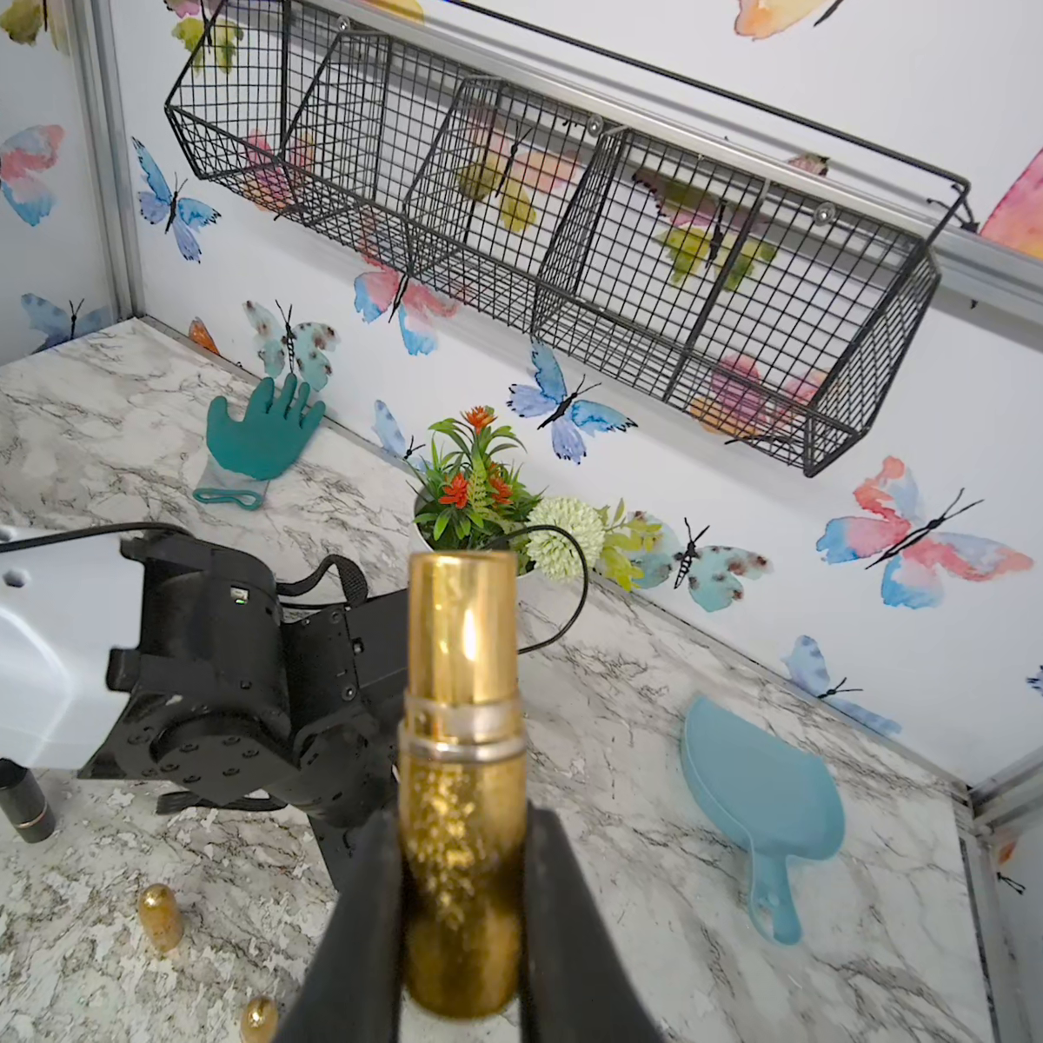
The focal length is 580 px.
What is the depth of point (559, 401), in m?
0.626
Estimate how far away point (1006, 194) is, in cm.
39.4
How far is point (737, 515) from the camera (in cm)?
59.5
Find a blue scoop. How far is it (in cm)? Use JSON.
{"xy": [765, 791], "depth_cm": 51.8}
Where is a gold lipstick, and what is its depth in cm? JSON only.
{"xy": [463, 714], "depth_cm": 7.9}
